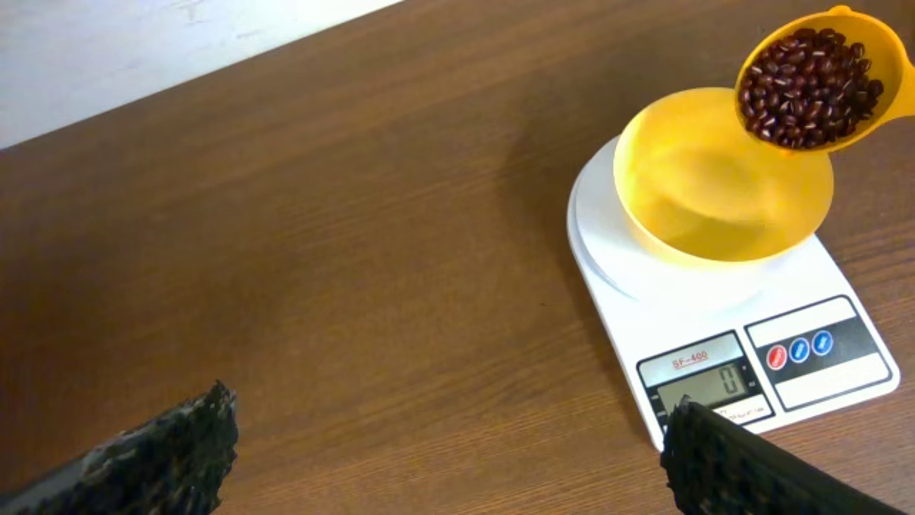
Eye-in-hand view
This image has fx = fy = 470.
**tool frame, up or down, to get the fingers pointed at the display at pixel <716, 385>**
down

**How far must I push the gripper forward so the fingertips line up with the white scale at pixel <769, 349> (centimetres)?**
16.7 cm

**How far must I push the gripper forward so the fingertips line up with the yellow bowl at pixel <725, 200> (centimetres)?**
22.4 cm

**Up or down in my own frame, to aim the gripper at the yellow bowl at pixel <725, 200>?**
down

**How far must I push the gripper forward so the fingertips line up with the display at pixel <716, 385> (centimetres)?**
15.6 cm

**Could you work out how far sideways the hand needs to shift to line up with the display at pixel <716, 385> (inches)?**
6.5 in to the right

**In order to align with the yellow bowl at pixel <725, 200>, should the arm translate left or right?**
right

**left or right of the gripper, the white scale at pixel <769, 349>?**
right

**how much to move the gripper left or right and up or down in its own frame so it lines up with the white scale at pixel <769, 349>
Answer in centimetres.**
19.9 cm to the right; 10.9 cm down

